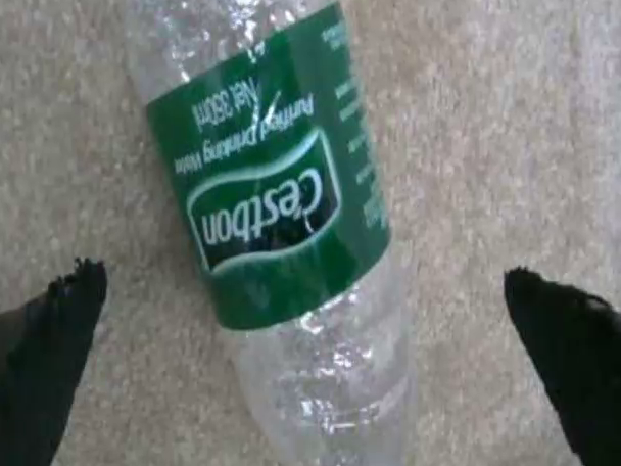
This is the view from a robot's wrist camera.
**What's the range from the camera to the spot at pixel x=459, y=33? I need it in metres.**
0.264m.

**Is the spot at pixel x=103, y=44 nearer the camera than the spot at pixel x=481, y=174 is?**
Yes.

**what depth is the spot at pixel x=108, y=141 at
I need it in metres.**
0.165m.

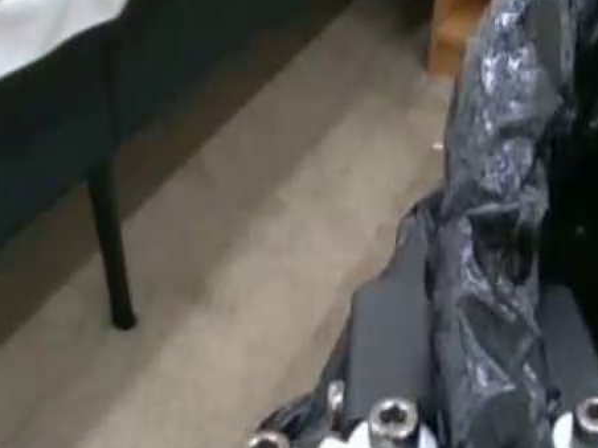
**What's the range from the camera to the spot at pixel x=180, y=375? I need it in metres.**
0.754m.

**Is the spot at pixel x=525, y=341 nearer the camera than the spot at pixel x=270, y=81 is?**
Yes.

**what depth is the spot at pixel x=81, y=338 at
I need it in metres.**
0.789m.

